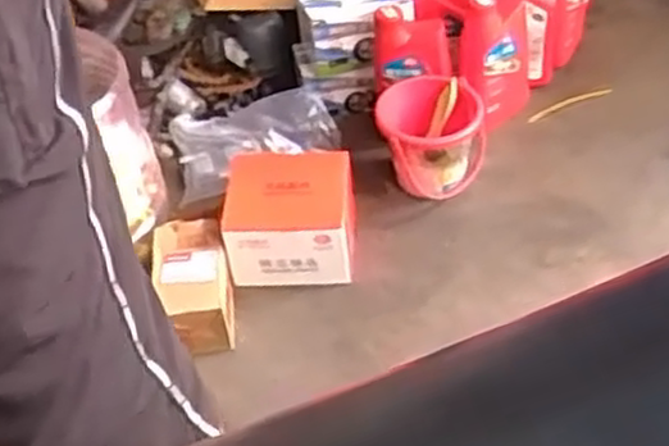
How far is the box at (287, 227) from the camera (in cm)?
122.8
